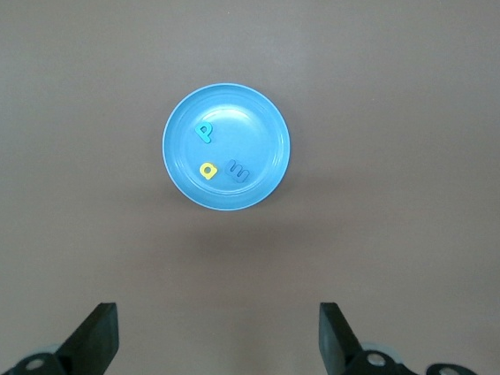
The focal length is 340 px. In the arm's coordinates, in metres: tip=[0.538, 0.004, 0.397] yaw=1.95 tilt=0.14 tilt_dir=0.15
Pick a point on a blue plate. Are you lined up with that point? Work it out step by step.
Blue plate: at (225, 143)
Where the gripper would land: (242, 163)
Gap right in the image ≈ -0.026 m
Gap up in the image ≈ 0.032 m
Image right, in the arm's axes = (cos(yaw), sin(yaw)) = (cos(1.95), sin(1.95)) = (-0.370, 0.929)
Image up, in the arm's axes = (-sin(yaw), cos(yaw)) = (-0.929, -0.370)
Move = gap right × image right + gap up × image up = -0.026 × (-0.370, 0.929) + 0.032 × (-0.929, -0.370) = (-0.020, -0.036) m
Goal = tip + move = (0.538, 0.004) + (-0.020, -0.036) = (0.518, -0.032) m
Length of the move = √((-0.020)² + (-0.036)²) = 0.041 m
Lined up (within 0.02 m)? 0.041 ≥ 0.02, so no
